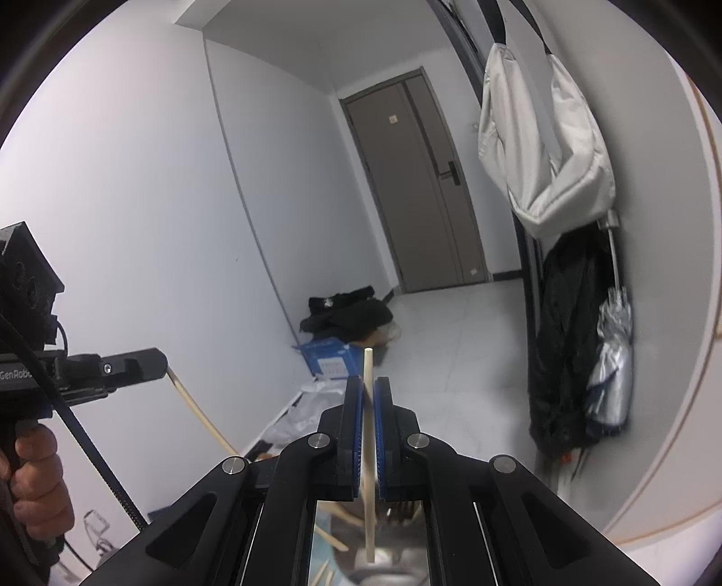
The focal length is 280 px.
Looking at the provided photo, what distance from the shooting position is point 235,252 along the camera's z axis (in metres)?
1.17

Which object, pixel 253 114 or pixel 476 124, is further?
pixel 476 124

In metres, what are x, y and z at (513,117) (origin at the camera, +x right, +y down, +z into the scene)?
(0.201, -0.273, 0.278)

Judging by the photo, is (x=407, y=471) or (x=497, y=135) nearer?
(x=407, y=471)

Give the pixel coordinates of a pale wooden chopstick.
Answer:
(368, 433)

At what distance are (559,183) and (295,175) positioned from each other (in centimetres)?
169.9

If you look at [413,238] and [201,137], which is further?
[413,238]

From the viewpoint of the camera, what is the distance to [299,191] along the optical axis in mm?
1632

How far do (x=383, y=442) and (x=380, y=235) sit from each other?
8.407ft

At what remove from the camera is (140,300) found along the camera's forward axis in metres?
0.75

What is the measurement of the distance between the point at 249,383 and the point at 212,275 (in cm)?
50.7

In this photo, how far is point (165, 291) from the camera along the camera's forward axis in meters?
0.85

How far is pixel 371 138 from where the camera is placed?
2.17m

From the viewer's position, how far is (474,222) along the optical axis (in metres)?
2.15

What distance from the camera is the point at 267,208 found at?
1376 mm

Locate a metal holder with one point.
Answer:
[388, 557]

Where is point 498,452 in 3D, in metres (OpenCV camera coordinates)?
(0.446, 0.483, 0.802)

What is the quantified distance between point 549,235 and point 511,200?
0.07 metres

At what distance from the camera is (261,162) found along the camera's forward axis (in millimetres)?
1342
